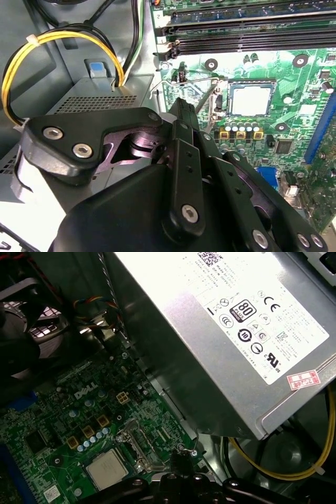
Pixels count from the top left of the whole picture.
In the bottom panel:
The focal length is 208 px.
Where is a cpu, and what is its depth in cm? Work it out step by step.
Pixel: (106, 469)
Edge pixels: (93, 479), (120, 460)
Apparent size = √((120 − 93)² + (479 − 460)²) = 33 px
True size ≈ 3.2 cm
Distance = focal length × true size ÷ apparent size = 208 × 3.2 ÷ 33 = 20.2 cm
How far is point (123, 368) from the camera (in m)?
0.236
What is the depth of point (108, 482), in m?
0.204
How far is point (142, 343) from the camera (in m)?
0.186
